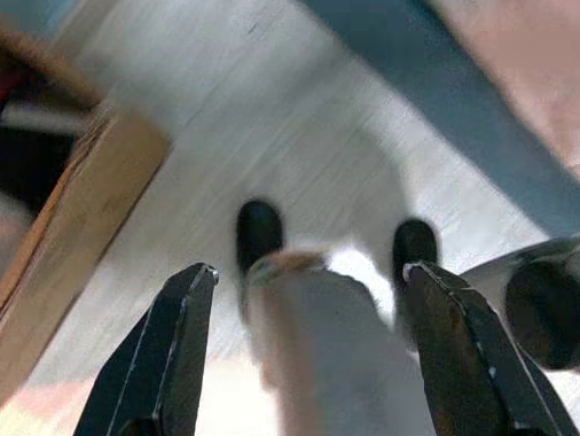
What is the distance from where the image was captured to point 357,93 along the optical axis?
2.189 ft

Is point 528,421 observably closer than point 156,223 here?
Yes

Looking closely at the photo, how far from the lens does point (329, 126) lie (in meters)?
0.663

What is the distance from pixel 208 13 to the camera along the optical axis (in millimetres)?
642

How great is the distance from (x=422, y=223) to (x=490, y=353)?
61.6 centimetres

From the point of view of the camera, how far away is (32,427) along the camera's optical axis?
0.623 m

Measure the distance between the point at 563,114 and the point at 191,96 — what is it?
1.440 ft

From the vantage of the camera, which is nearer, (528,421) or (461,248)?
(528,421)

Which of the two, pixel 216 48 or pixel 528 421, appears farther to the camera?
pixel 216 48

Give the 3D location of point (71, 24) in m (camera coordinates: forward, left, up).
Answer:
(0.607, 0.285, 0.252)

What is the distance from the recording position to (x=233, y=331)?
645 millimetres

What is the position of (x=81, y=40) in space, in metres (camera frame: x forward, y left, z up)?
(0.618, 0.276, 0.235)

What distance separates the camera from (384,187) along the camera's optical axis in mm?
671

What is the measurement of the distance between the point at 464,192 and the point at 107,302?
1.739 feet

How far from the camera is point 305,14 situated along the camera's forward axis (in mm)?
633

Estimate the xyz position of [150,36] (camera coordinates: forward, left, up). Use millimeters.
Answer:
(629, 187, 244)

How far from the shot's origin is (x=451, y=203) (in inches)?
26.90

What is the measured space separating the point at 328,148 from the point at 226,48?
195mm

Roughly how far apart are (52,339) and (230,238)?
0.278 m

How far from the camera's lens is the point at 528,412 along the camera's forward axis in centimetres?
6.7

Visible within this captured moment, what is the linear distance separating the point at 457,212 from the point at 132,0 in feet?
1.774
